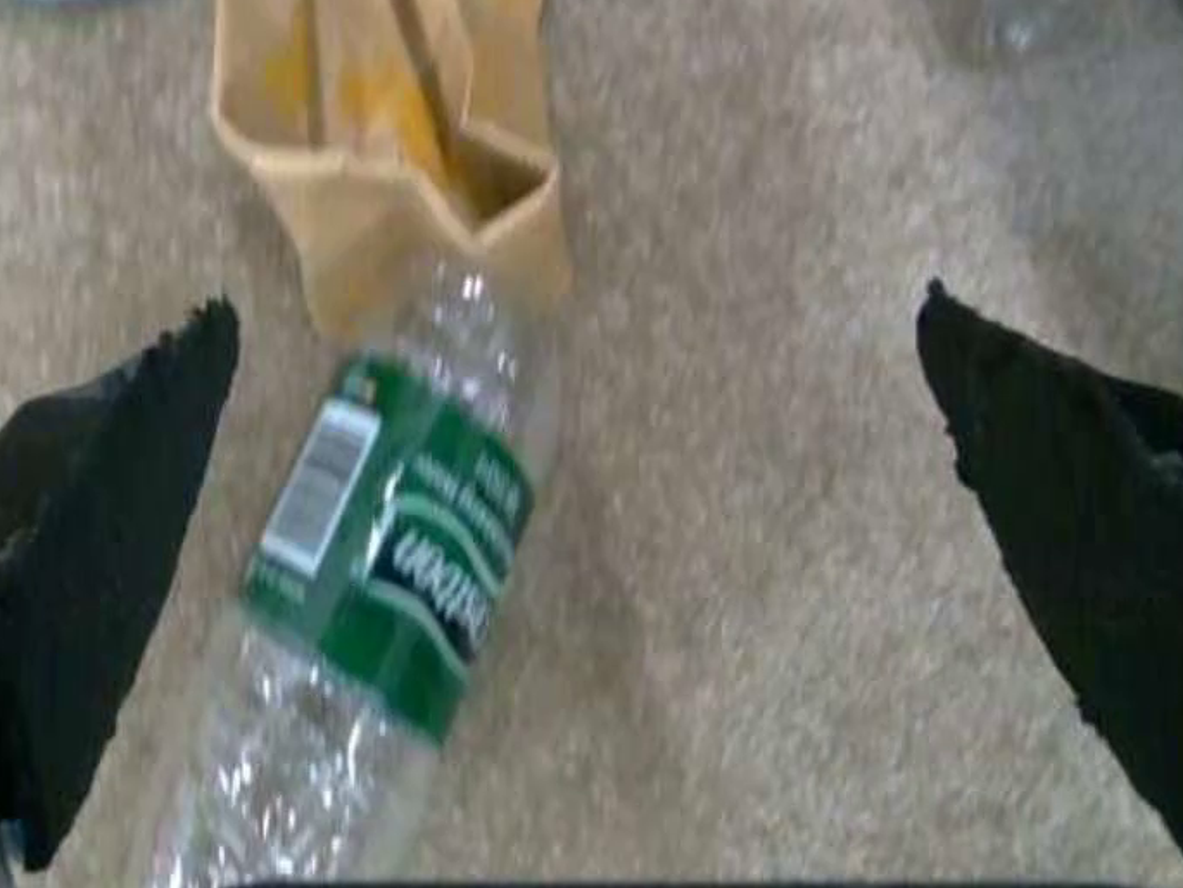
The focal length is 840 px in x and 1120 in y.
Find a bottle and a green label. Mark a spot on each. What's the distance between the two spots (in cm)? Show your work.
Bottle: pixel (292, 778), depth ≈ 19.0 cm
Green label: pixel (403, 510), depth ≈ 19.7 cm
Gap in the image plane ≈ 5.1 cm
Depth gap = 19.7 - 19.0 = 0.7 cm
Distance = √(gap in the image plane² + depth gap²) = √(5.1² + 0.7²) = 5.1 cm
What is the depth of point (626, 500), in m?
0.270
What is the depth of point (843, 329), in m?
0.302
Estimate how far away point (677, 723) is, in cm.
25.3
